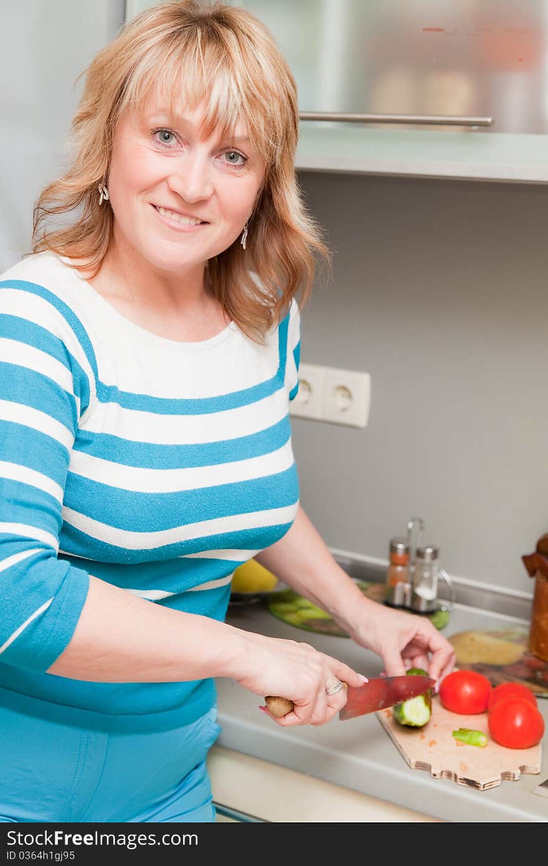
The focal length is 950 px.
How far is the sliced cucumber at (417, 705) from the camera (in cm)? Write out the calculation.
Opposite edges: (423, 670), (402, 726)
Physical span ≈ 7.3 cm
Apparent span = √((423 − 402)² + (726 − 670)²) = 60 px
Depth = focal length × physical span ÷ apparent span = 950 × 7.3 ÷ 60 = 115.6 cm
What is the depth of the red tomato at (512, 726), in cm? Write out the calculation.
Opposite edges: (487, 722), (544, 722)
Physical span ≈ 6.7 cm
Apparent span = 544 − 487 = 57 px
Depth = focal length × physical span ÷ apparent span = 950 × 6.7 ÷ 57 = 111.7 cm
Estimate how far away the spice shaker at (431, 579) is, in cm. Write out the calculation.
Opposite edges: (429, 546), (429, 615)
Physical span ≈ 11.0 cm
Apparent span = 615 − 546 = 69 px
Depth = focal length × physical span ÷ apparent span = 950 × 11.0 ÷ 69 = 151.4 cm
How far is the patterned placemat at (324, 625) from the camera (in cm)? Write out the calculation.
Opposite edges: (274, 617), (450, 605)
Physical span ≈ 27.8 cm
Apparent span = √((450 − 274)² + (617 − 605)²) = 176 px
Depth = focal length × physical span ÷ apparent span = 950 × 27.8 ÷ 176 = 150.1 cm
